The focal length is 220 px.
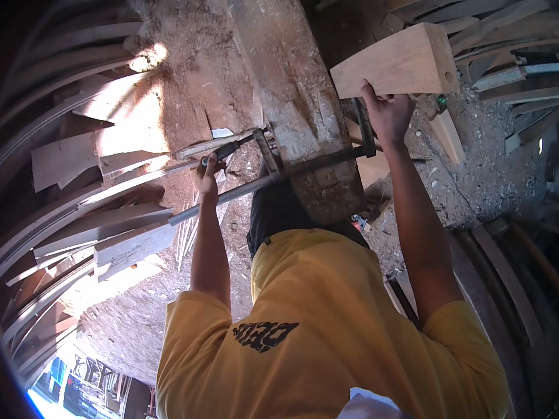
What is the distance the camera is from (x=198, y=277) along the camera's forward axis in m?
0.428

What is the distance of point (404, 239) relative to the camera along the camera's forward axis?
0.340 metres

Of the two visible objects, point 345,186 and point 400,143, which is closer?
point 400,143

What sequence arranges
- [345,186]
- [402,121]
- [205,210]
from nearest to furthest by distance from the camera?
1. [402,121]
2. [205,210]
3. [345,186]

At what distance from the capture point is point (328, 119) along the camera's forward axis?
0.530 metres

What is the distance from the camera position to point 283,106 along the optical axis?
1.728 feet

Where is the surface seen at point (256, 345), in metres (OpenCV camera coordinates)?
(-0.032, 0.157, 0.213)

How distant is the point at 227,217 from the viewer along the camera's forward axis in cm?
133.3

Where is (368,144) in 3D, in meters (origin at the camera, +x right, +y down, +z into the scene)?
(0.236, -0.179, 0.530)

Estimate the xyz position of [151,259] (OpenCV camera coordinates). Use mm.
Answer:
(-1005, 365, 1426)

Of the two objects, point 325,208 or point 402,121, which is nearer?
point 402,121

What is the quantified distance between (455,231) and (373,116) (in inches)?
74.60

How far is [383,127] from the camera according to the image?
334 millimetres

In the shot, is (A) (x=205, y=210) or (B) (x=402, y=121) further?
(A) (x=205, y=210)

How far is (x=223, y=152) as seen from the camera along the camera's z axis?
0.563 m

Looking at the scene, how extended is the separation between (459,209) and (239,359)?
2.110m

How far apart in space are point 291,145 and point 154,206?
99.1 centimetres

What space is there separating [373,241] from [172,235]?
4.847ft

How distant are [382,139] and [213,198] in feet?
1.413

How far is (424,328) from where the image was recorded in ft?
0.749

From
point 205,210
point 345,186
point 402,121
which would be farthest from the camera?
point 345,186

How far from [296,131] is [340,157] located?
14.2 cm

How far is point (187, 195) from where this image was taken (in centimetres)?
117.8
